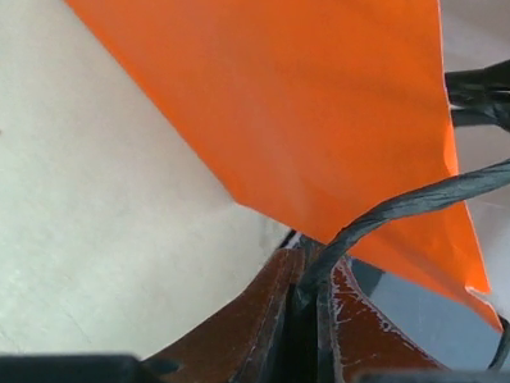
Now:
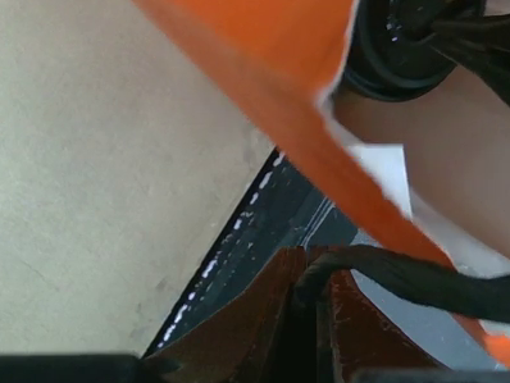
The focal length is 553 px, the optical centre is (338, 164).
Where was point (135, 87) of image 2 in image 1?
[180, 173]
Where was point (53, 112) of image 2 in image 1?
[115, 187]
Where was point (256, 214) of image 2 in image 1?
hidden
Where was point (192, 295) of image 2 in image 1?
hidden
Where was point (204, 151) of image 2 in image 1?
[227, 233]
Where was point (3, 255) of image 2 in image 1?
[53, 306]
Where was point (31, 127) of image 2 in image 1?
[96, 197]
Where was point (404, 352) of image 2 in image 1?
on the gripper
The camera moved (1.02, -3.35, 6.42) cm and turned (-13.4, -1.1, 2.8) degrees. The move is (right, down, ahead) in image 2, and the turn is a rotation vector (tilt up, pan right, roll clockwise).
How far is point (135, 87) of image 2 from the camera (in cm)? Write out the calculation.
In image 1: (180, 173)
Lens distortion: small
With the camera's turn undone = (180, 173) rotated by (13.4, 1.1, -2.8) degrees = (186, 50)
Disparity in x = 186 - 135 = 51 px
Pixels from centre = 186 - 338 = -152 px
Depth = (focal length × move right - pixels from centre × move ahead) / disparity = (553 × 1.02 - (-152) × 6.42) / 51 = (564.06 - (-975.84)) / 51 = 1539.9 / 51 = 30.2 cm
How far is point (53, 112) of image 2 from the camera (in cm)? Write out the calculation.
In image 1: (115, 187)
Lens distortion: small
With the camera's turn undone = (115, 187) rotated by (13.4, 1.1, -2.8) degrees = (122, 68)
Disparity in x = 122 - 53 = 69 px
Pixels from centre = 122 - 338 = -216 px
Depth = (focal length × move right - pixels from centre × move ahead) / disparity = (553 × 1.02 - (-216) × 6.42) / 69 = (564.06 - (-1386.72)) / 69 = 1950.78 / 69 = 28.3 cm
